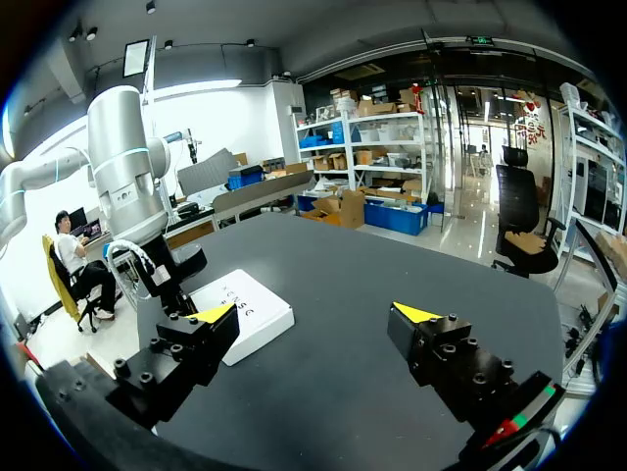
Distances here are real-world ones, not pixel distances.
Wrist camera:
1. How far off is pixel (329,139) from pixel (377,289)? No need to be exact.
11 feet.
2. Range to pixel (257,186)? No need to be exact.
7 feet.
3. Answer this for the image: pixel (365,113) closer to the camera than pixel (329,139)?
Yes.
